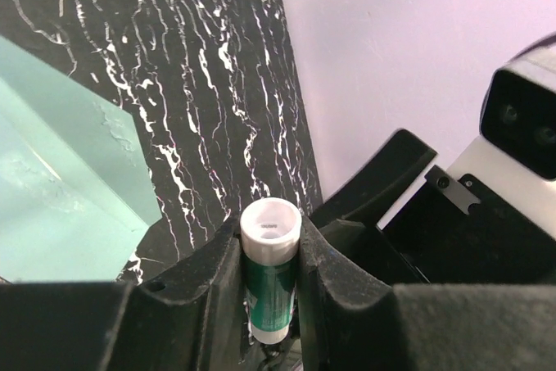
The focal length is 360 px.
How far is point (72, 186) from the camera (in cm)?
30.6
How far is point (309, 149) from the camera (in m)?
0.762
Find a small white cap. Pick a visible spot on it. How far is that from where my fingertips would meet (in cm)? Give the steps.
Where the fingertips would meet: at (270, 220), depth ~ 14.9 cm
Small white cap: at (271, 217), depth ~ 11.8 cm
Ahead = object depth - fingertip depth = 11.8 - 14.9 = -3.1 cm
Right of the fingertips ~ 0.1 cm
Down from the fingertips ~ -0.5 cm
Total distance = sqrt(ahead**2 + right**2 + down**2) = sqrt((-3.1)**2 + 0.1**2 + (-0.5)**2) = 3.1 cm
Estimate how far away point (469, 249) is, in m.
0.156
